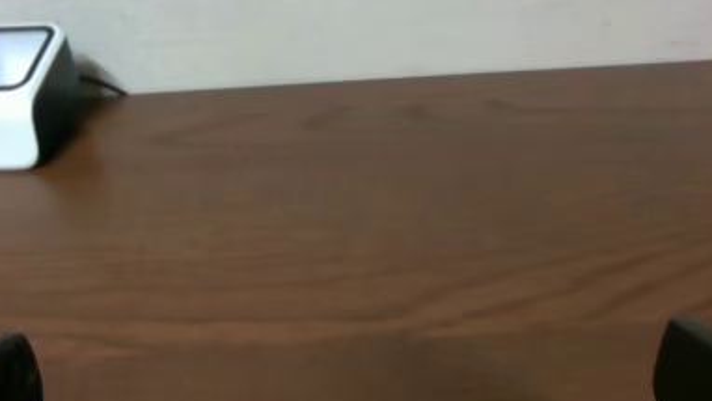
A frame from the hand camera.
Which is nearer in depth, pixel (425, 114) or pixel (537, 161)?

pixel (537, 161)

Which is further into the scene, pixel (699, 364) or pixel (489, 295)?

pixel (489, 295)

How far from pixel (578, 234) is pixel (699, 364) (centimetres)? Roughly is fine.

~32 cm

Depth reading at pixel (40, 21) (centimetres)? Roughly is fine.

~56 cm

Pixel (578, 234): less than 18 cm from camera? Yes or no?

no

